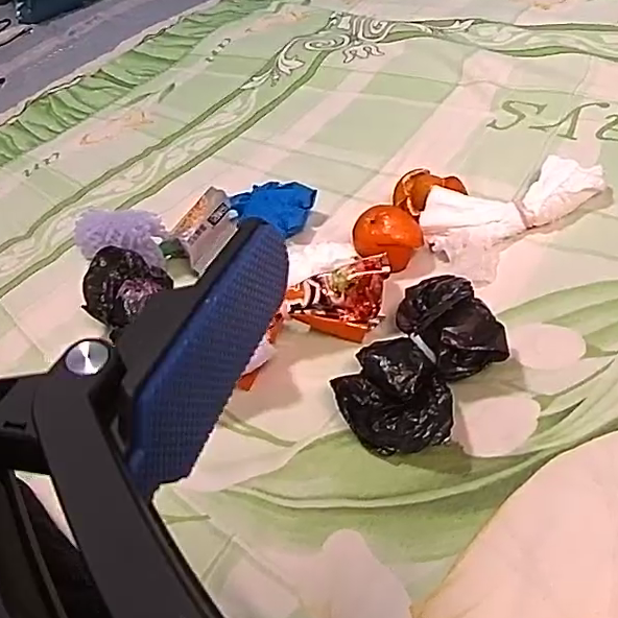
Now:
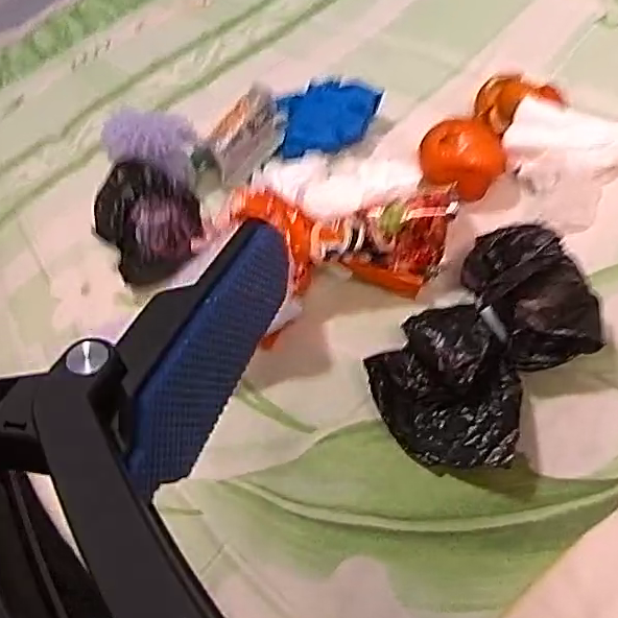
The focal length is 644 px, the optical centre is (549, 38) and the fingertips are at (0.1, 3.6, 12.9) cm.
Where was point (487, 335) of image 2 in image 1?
[421, 358]
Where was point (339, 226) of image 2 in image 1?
[299, 287]
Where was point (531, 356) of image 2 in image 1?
[456, 369]
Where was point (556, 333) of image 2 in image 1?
[474, 349]
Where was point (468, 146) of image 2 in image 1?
[392, 226]
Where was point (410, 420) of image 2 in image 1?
[369, 425]
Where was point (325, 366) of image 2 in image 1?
[296, 398]
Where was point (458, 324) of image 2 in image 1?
[399, 351]
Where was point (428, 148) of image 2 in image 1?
[360, 230]
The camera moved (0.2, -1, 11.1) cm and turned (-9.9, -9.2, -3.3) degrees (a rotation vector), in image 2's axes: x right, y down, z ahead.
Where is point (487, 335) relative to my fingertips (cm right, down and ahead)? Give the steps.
Same point in image 1: (421, 358)
Lens distortion: too large to triangulate
Depth by eye ≈ 26.6 cm
Right of the camera ≈ -2.8 cm
Down from the camera ≈ 13.3 cm
Offset = (right, down, depth) - fingertips = (-2.8, 13.3, 26.6) - (0.1, 3.6, 12.9) = (-2.9, 9.7, 13.7) cm
Between the fingers? no
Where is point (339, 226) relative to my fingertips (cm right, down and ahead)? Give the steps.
Same point in image 1: (299, 287)
Lens distortion: too large to triangulate
Depth by eye ≈ 30.6 cm
Right of the camera ≈ -10.7 cm
Down from the camera ≈ 9.6 cm
Offset = (right, down, depth) - fingertips = (-10.7, 9.6, 30.6) - (0.1, 3.6, 12.9) = (-10.8, 6.0, 17.7) cm
Between the fingers? no
